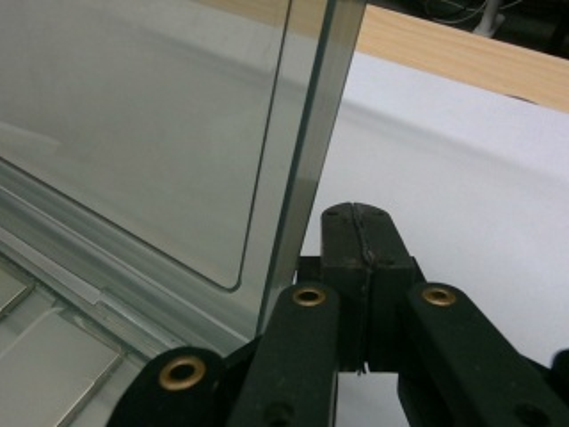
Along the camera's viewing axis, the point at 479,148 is eighteen centimetres out.
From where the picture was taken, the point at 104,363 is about thirteen centimetres away.
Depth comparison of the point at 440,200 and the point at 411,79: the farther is the point at 411,79.
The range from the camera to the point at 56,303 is fifteen centimetres.
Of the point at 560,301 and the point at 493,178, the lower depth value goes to the point at 560,301.
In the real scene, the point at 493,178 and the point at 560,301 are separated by six centimetres, point to point.
